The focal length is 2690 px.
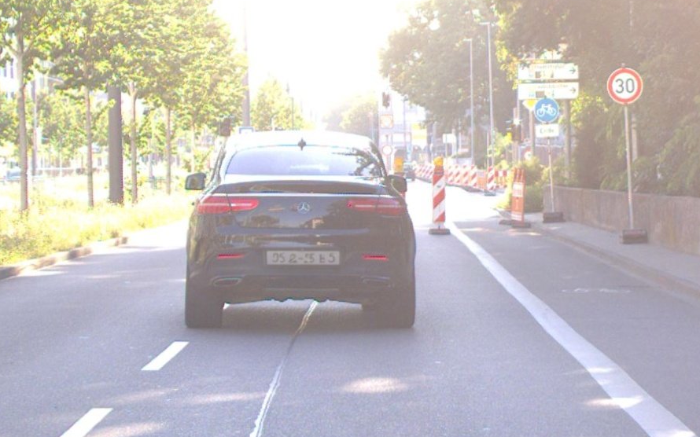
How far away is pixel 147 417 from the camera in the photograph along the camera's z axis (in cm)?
1547

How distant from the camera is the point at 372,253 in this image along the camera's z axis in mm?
22278

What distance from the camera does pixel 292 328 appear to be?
23.7 m

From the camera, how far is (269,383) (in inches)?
706

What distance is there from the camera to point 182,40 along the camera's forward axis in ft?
216

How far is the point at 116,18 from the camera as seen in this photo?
46375mm

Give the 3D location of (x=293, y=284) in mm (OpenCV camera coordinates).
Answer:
(-460, 534, 22141)

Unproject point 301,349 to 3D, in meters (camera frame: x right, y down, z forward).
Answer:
(-0.38, 1.02, 21.27)

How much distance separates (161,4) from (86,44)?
9.41m

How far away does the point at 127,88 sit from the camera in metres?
56.4

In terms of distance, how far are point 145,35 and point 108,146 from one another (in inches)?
96.6

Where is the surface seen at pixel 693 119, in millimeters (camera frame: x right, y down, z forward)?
(6067, -1739, 47508)

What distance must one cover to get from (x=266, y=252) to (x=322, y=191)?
2.42 ft

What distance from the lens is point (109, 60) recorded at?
56798mm

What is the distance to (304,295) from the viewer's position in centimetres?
2269
